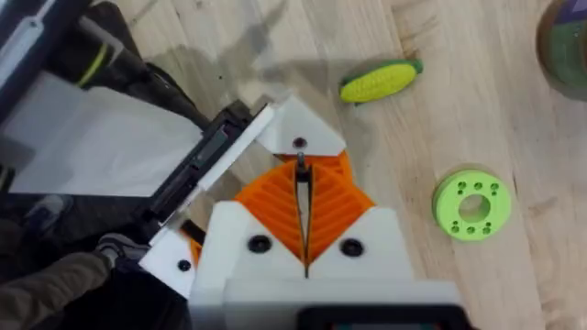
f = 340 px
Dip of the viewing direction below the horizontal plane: 75 degrees
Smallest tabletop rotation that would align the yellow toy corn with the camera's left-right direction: 22 degrees
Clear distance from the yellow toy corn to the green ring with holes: 12 cm
